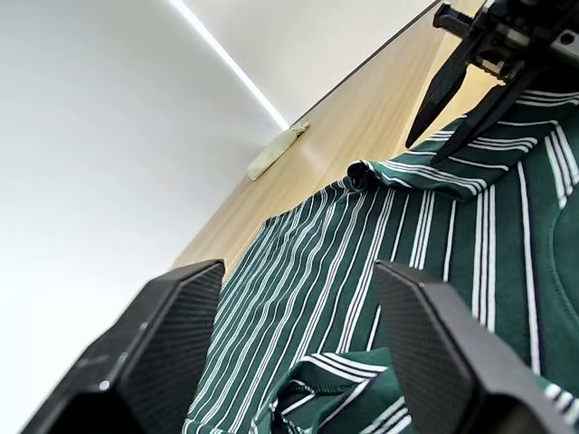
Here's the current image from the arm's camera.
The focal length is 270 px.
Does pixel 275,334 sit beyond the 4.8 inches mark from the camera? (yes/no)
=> Yes.
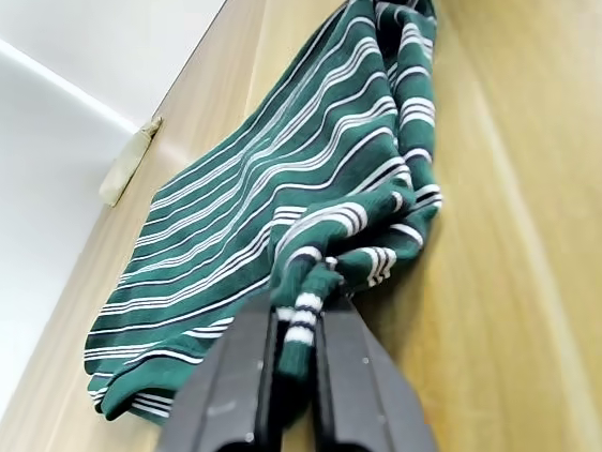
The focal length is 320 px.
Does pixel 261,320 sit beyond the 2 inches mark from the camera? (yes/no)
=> Yes.
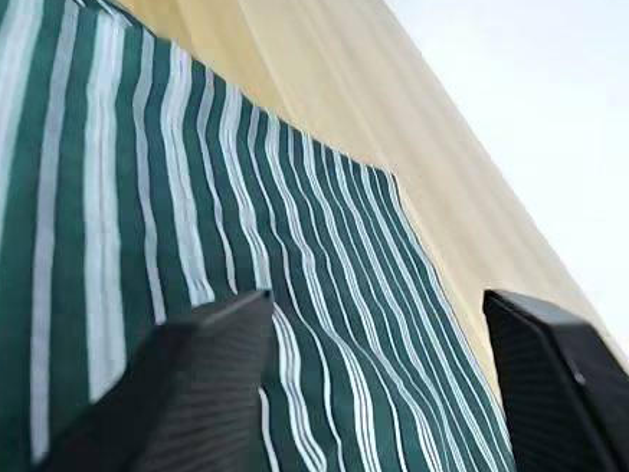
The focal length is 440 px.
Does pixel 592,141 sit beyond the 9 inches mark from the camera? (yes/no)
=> Yes.
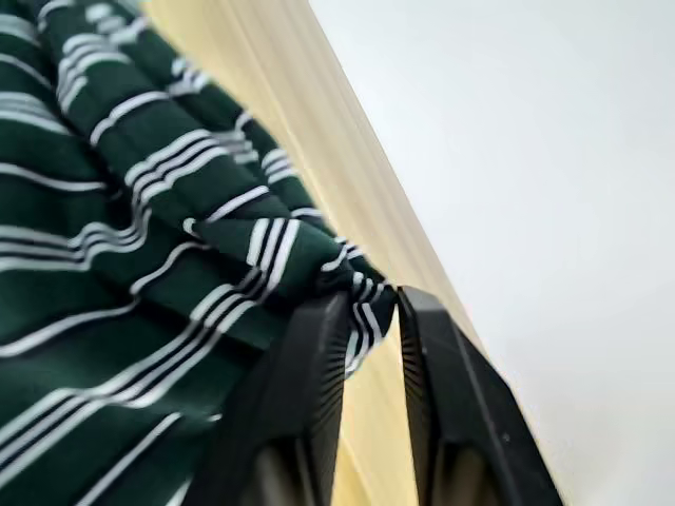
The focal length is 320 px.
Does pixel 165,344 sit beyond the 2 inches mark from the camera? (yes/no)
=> Yes.
